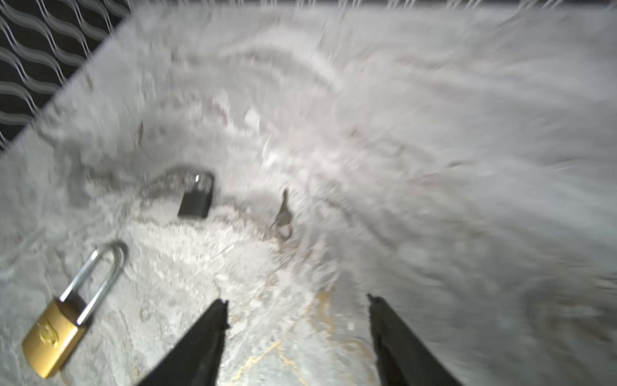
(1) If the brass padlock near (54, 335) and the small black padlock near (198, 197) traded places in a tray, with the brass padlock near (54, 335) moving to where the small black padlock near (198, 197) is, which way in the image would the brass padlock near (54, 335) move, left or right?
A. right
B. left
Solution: A
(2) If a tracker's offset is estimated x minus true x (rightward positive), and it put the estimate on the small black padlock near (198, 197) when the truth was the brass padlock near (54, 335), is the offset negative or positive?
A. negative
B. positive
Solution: B
